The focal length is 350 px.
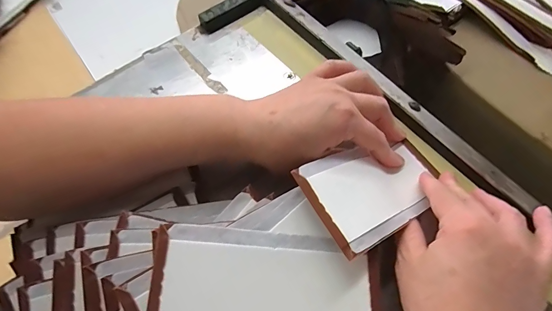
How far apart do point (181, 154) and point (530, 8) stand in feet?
2.13

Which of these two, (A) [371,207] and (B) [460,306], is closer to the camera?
(B) [460,306]

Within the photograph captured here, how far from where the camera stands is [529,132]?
49.5 centimetres

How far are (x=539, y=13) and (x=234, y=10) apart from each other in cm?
53.1

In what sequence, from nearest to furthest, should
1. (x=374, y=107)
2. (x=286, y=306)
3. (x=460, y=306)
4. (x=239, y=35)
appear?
(x=460, y=306)
(x=286, y=306)
(x=374, y=107)
(x=239, y=35)

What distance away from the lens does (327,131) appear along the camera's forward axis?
25.5 cm

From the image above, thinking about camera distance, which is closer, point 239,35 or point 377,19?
point 239,35

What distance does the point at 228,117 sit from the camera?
0.809ft

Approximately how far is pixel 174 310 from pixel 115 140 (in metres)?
0.12

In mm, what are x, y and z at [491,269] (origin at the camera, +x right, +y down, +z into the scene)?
(128, 67, 204)

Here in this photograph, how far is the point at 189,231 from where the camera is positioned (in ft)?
0.73

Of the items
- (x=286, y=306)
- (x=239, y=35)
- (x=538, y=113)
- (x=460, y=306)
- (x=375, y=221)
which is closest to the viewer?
(x=460, y=306)

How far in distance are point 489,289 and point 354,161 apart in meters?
0.12

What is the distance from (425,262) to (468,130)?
0.39 m

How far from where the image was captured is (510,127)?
505mm

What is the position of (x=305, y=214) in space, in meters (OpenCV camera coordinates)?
(0.021, 0.042, 0.244)

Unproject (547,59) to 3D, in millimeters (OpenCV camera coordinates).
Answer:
(436, -153, 554)

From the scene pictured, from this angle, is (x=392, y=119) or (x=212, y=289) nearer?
(x=212, y=289)

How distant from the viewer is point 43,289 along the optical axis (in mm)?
242

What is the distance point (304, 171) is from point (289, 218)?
0.04 metres

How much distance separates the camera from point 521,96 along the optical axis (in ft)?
1.75

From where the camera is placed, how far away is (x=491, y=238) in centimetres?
21.3

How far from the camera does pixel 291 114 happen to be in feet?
0.83
